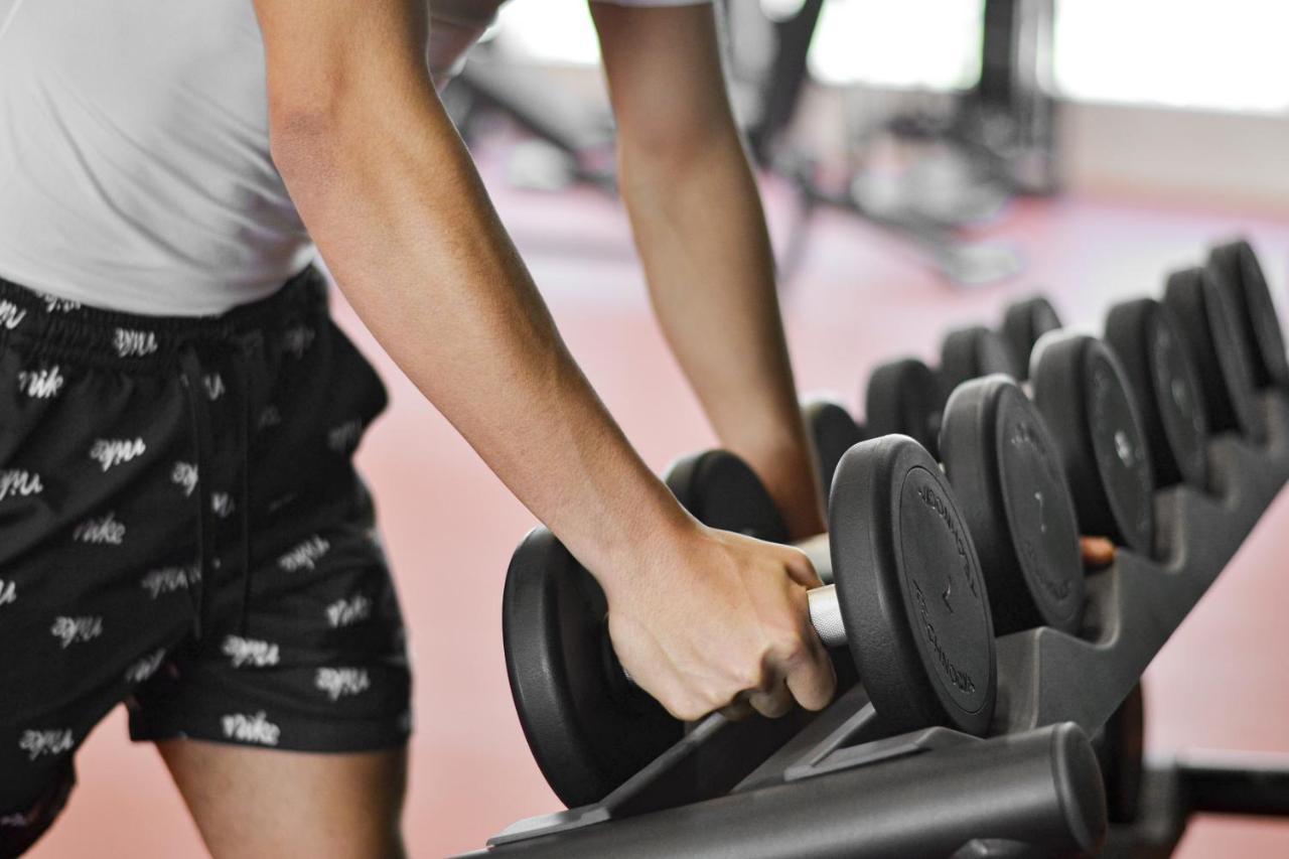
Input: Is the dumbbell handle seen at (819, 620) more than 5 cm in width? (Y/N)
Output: N
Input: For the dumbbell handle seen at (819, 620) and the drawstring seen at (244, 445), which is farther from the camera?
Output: drawstring
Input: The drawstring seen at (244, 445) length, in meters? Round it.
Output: 0.18
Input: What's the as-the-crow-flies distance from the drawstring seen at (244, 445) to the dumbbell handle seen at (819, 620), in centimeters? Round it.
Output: 38
